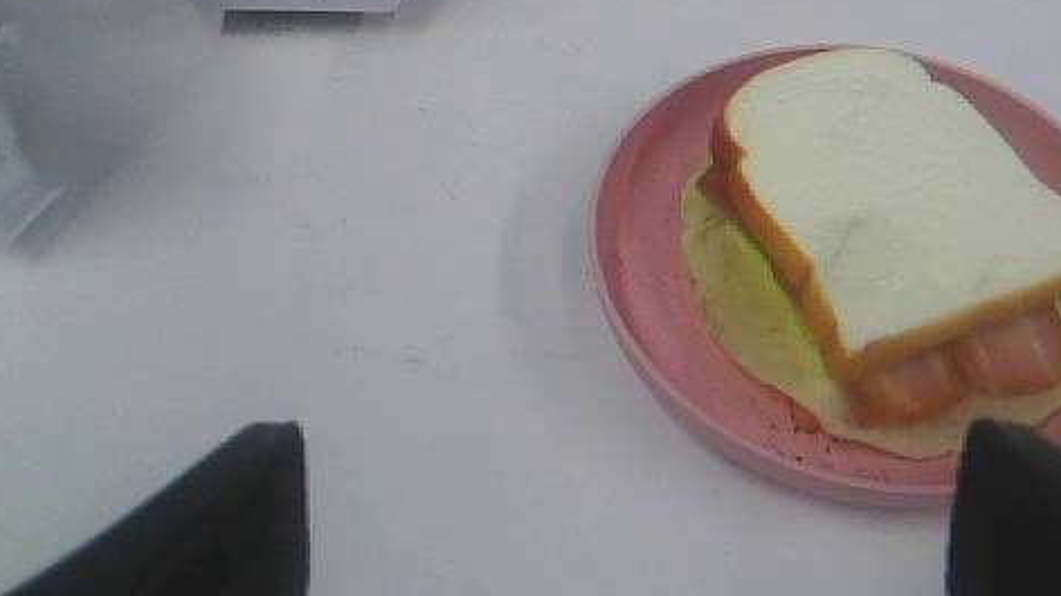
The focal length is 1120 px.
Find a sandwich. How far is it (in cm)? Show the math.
Pixel: (886, 266)
Endpoints: (726, 106), (1039, 419)
Size in pixels = √((1039 - 726)² + (419 - 106)²) = 443 px
Physical size ≈ 16.0 cm
Depth = focal length × physical size / size in pixels = 1120 × 16.0 / 443 = 40.5 cm
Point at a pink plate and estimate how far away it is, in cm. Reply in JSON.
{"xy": [731, 410], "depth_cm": 39.6}
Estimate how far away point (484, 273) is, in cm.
44.3
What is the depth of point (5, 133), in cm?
43.7
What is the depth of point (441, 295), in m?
0.436
